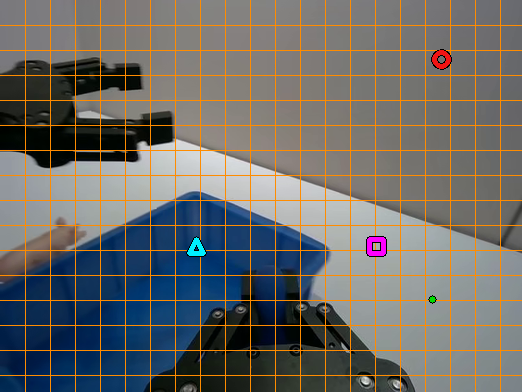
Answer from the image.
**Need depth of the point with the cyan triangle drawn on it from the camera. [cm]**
39.8 cm

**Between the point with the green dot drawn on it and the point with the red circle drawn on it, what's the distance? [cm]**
31.2 cm

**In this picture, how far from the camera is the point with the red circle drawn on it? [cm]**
42.7 cm

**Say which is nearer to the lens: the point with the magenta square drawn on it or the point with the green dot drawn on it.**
the point with the green dot drawn on it

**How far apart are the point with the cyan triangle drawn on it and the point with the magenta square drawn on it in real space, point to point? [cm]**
24.5 cm

